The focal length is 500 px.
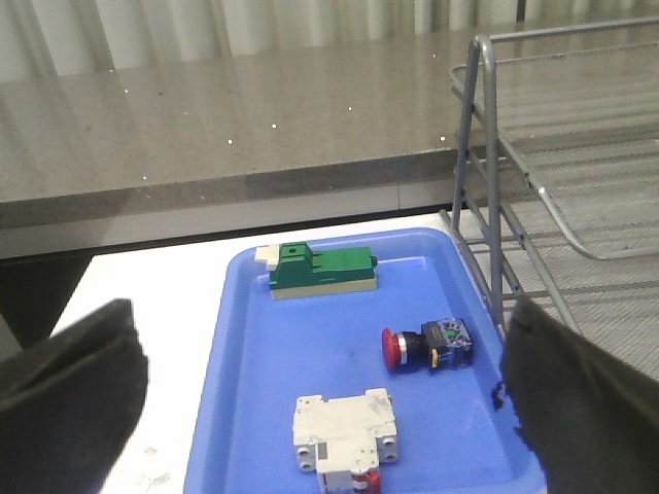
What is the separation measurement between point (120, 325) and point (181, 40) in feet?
3.934

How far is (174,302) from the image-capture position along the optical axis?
582mm

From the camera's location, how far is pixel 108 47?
1.177 metres

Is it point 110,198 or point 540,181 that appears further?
point 110,198

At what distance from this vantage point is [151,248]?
69.1 cm

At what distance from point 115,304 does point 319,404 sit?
332 millimetres

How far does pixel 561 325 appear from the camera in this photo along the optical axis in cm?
8.3

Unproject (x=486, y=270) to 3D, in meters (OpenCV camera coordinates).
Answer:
(0.172, 0.051, 0.558)

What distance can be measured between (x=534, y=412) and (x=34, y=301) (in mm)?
781

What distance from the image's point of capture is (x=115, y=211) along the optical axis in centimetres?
65.3

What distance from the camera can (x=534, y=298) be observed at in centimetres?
51.4

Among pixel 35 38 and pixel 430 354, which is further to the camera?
pixel 35 38

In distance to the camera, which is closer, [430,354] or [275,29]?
[430,354]

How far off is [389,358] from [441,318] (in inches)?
3.36

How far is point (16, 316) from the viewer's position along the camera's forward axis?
0.733 m

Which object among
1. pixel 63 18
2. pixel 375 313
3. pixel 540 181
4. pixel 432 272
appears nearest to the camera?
pixel 540 181

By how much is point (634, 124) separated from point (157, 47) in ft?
3.410

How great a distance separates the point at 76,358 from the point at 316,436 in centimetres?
32.5

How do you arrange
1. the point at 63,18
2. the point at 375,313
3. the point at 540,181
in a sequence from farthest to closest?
the point at 63,18
the point at 375,313
the point at 540,181

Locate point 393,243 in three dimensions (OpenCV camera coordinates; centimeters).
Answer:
(7.4, 2.3, 59.1)

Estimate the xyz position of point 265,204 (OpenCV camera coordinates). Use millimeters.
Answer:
(-86, -26, 662)

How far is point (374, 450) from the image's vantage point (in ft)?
1.175

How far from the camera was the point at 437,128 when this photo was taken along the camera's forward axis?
68.8 cm
